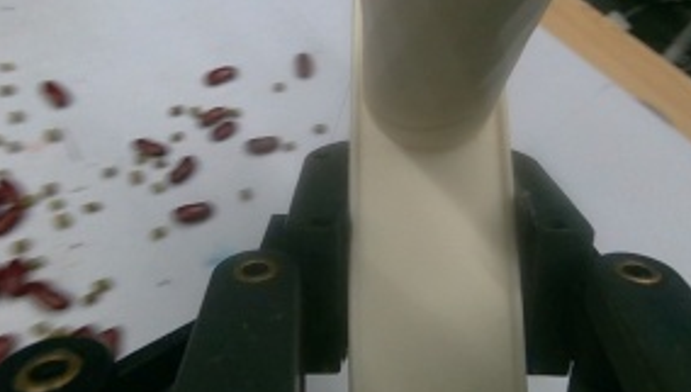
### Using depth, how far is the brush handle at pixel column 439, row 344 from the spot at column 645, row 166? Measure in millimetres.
I'd say 270 mm.

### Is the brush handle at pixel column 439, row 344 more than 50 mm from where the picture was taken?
Yes

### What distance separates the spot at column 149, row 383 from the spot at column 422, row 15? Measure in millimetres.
roughly 59 mm

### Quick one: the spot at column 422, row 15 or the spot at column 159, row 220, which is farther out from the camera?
The spot at column 159, row 220 lies farther out.

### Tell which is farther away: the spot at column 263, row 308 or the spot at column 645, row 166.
Farther: the spot at column 645, row 166

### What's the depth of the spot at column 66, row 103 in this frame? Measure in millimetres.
249 mm, roughly.

